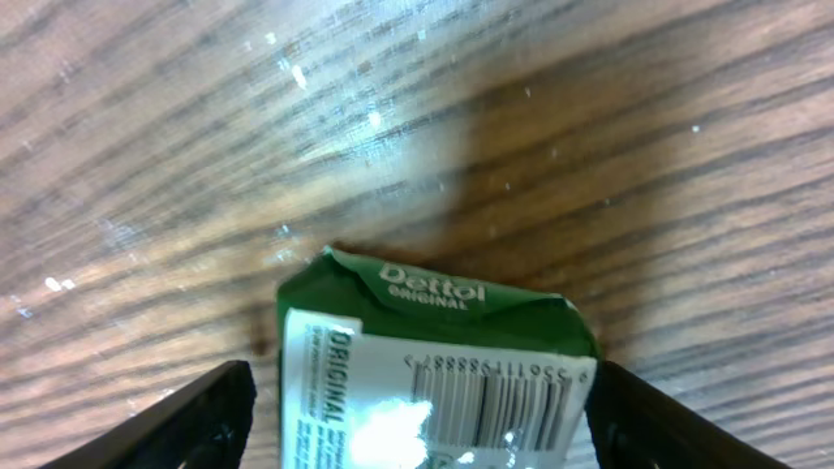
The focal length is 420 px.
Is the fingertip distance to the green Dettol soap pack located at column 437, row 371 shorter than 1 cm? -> No
